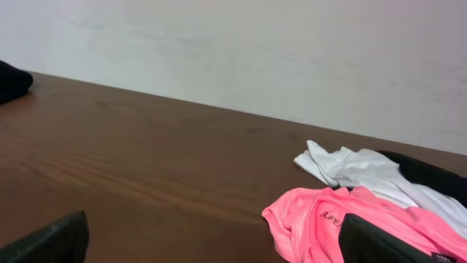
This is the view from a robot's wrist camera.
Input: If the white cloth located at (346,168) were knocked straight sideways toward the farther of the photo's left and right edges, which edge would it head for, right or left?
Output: left
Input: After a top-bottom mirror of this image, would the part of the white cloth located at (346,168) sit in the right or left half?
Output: right
